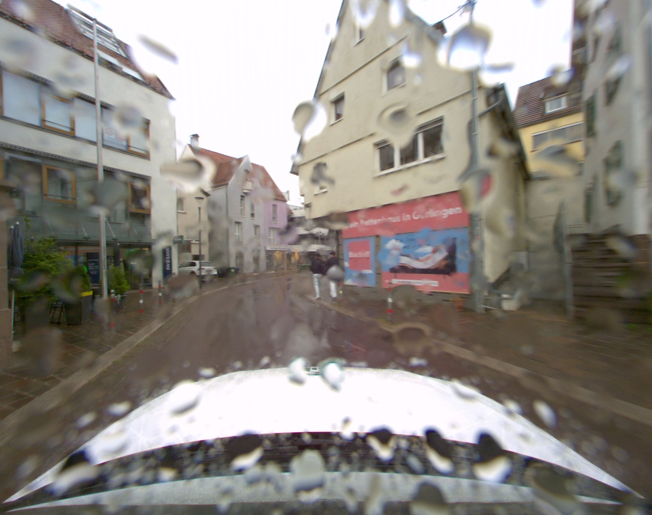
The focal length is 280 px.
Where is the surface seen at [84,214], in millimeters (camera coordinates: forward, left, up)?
(13046, 11566, 2033)

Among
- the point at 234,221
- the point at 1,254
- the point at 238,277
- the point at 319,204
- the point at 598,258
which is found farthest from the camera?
the point at 234,221

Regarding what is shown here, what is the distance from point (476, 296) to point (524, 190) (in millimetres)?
12050

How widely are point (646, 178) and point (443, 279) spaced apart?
446 cm

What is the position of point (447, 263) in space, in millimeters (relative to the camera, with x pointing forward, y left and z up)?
(8375, -3500, -175)

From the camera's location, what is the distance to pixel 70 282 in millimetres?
5854

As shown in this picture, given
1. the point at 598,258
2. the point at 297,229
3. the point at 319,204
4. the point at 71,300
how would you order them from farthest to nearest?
the point at 297,229, the point at 319,204, the point at 598,258, the point at 71,300

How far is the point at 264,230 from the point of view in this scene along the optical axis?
112ft

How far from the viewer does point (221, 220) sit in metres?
28.3

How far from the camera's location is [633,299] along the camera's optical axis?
577 centimetres

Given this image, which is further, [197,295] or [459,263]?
[197,295]

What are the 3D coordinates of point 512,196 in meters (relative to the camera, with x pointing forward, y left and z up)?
(11.24, -7.11, 2.31)

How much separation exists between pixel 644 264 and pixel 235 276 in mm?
26232

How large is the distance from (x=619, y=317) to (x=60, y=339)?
34.3ft

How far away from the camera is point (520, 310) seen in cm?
711

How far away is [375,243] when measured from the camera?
10.3 meters

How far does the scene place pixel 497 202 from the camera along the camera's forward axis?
28.0 feet

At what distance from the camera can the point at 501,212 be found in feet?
29.5

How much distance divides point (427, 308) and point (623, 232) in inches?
181

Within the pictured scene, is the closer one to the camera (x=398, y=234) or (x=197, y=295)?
(x=398, y=234)

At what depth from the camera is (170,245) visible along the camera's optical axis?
16.0 meters

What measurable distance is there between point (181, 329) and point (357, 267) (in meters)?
6.58

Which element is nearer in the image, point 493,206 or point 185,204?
point 493,206
